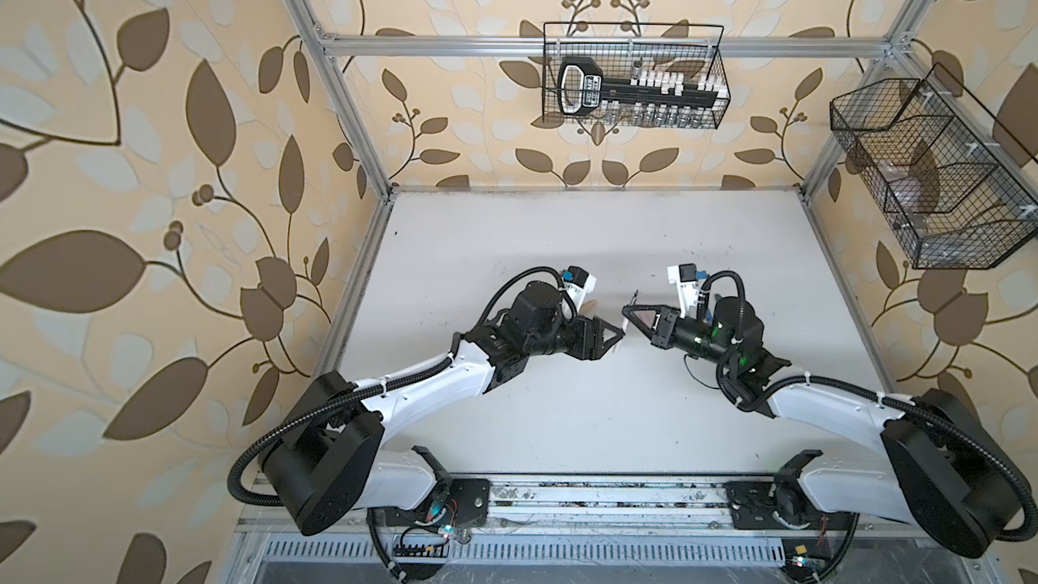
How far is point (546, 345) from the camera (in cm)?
69.5
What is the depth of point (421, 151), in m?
1.176
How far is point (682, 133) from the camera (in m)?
1.129
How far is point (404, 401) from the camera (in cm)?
48.0
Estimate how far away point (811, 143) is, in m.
1.138
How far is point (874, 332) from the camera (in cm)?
100.5
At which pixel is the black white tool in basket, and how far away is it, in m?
(582, 86), 0.846 m
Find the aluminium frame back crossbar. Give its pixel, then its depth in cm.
(324, 44), 92.3 cm
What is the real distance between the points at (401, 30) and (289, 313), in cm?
61.7
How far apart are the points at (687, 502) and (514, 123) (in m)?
0.870
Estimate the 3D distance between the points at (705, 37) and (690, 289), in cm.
53.5
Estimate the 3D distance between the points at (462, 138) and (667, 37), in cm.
54.4
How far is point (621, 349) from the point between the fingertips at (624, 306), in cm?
7.5
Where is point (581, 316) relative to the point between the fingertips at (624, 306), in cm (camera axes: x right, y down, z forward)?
-8.0, 0.7, -5.9
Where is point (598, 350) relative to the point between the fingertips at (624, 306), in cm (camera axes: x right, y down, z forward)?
-5.2, 5.9, -7.6
